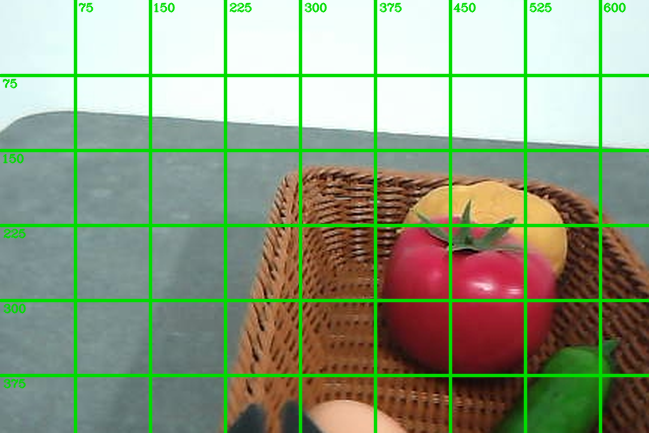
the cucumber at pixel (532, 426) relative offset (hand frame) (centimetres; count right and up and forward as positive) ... (10.4, -8.9, 13.0)
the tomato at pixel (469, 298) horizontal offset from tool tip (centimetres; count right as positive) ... 8.7
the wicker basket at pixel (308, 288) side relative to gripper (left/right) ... right
